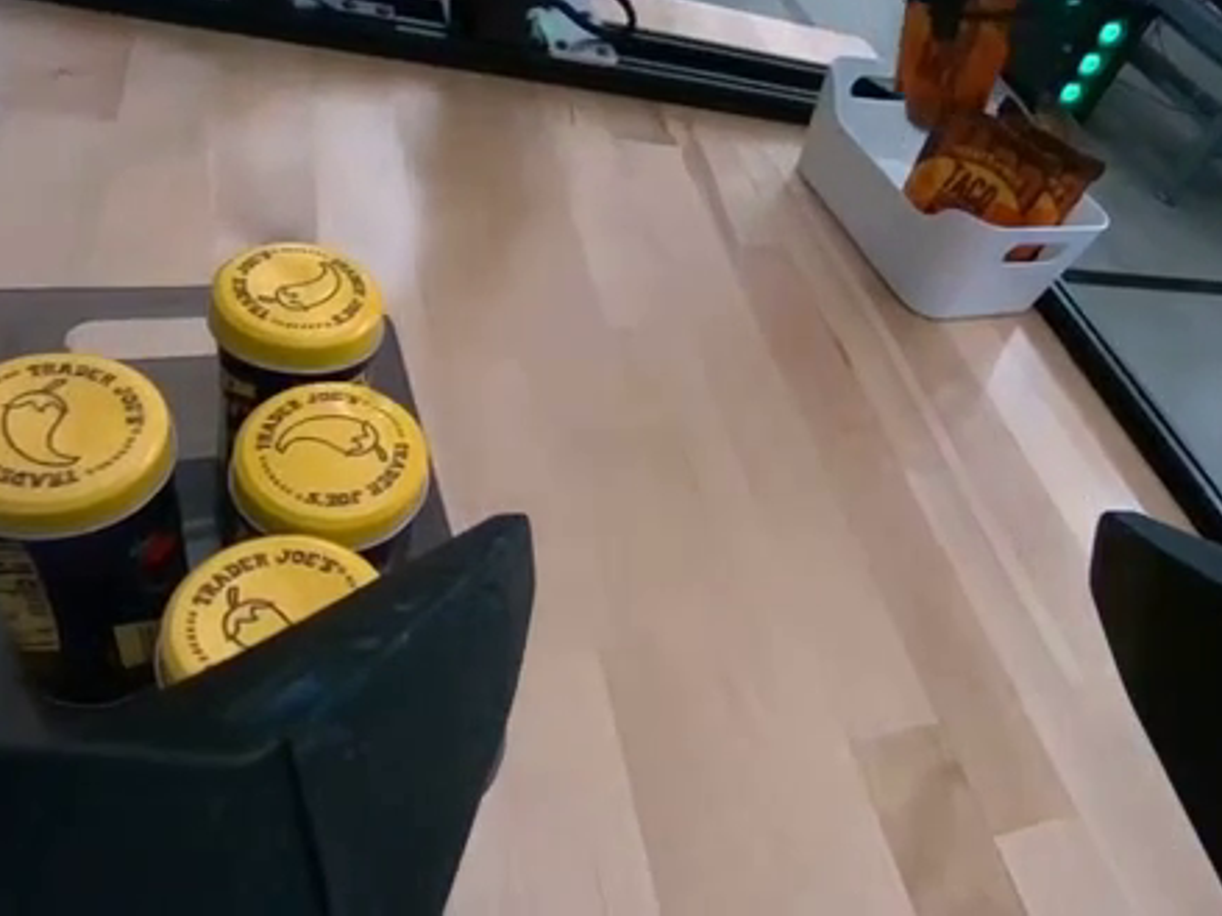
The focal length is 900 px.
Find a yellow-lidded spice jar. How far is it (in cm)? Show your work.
Location: (332, 446)
Edge pixels: (235, 443), (427, 490)
Apparent size = √((427 - 235)² + (490 - 443)²) = 198 px
Actual size ≈ 5.0 cm
Distance from the camera = focal length × actual size / apparent size = 900 × 5.0 / 198 = 22.7 cm
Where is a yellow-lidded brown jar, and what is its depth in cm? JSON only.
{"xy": [48, 432], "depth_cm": 21.8}
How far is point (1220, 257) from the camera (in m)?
3.399
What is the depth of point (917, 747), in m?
0.374
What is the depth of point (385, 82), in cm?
57.6
